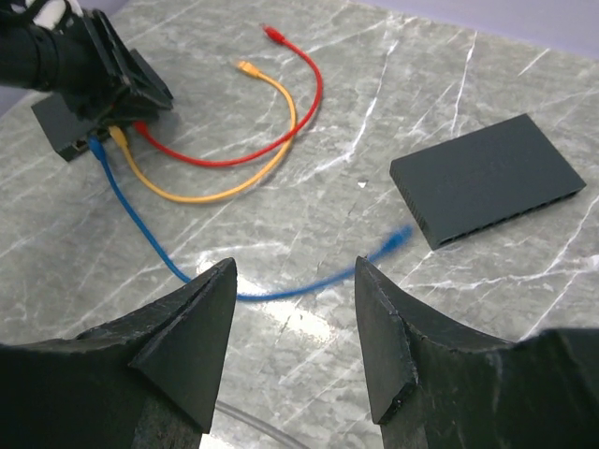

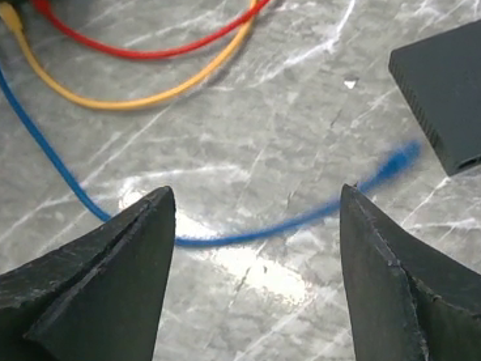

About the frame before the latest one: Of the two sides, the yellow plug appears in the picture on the left.
